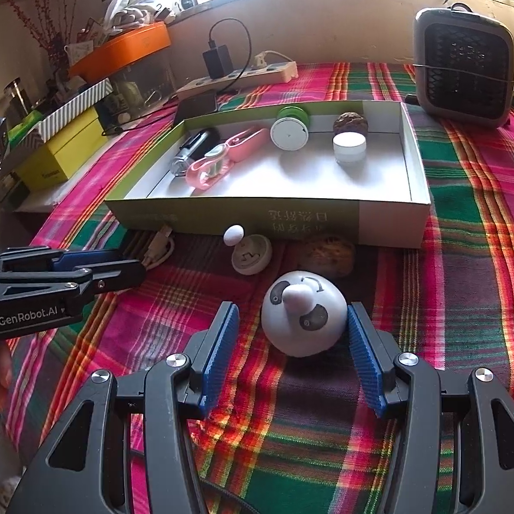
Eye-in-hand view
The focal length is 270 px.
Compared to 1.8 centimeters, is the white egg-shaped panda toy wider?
yes

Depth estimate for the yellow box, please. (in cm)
around 36.3 centimeters

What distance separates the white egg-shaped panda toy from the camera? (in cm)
around 11.2 centimeters

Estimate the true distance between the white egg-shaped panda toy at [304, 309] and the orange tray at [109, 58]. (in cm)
around 64.6 centimeters

